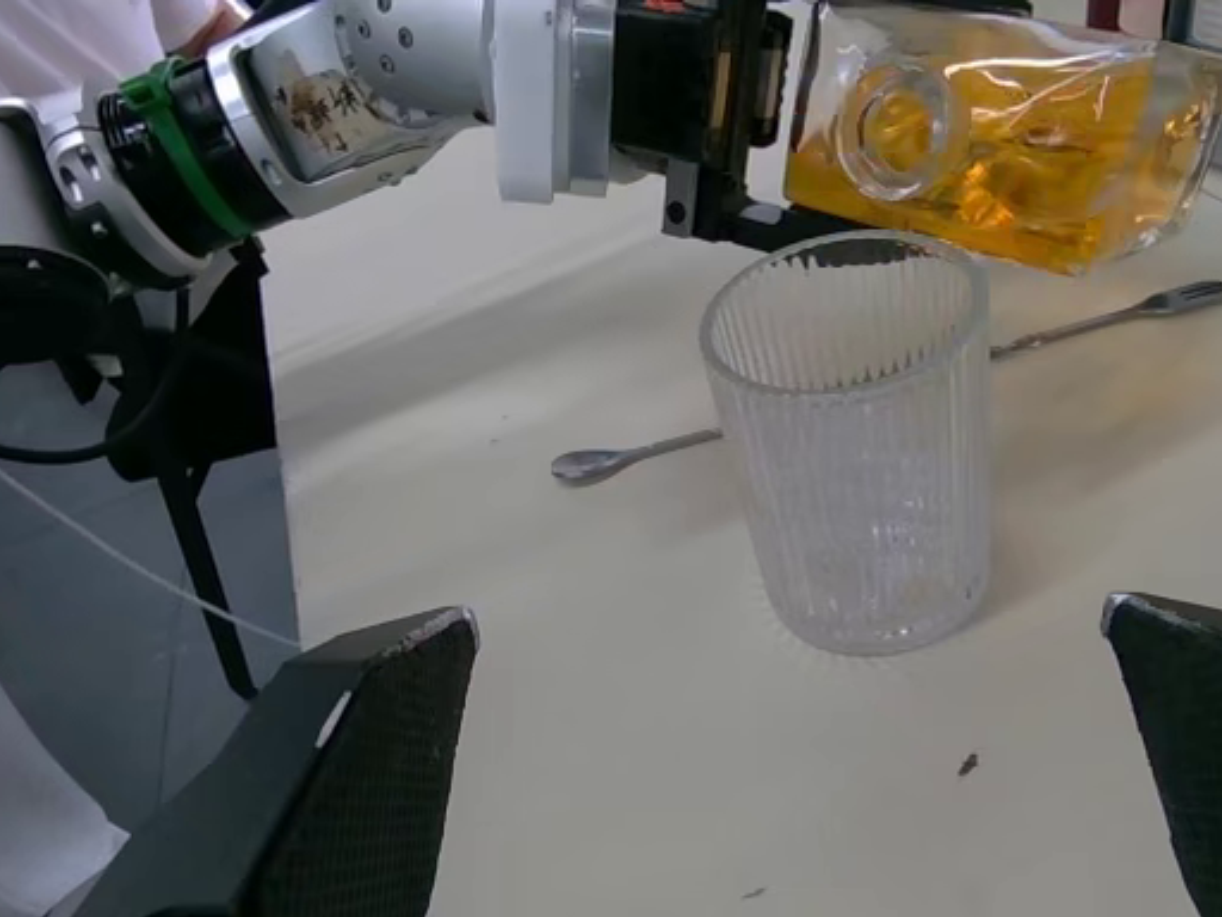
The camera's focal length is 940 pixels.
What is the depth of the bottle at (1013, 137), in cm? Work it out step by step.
Physical size ≈ 10.8 cm
Endpoints: (800, 95), (1200, 175)
Size in the image = √((1200 − 800)² + (175 − 95)²) = 408 px
Depth = focal length × physical size ÷ size in the image = 940 × 10.8 ÷ 408 = 24.9 cm
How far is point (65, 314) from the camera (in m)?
0.316
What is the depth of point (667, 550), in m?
0.307
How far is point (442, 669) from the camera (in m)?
0.094
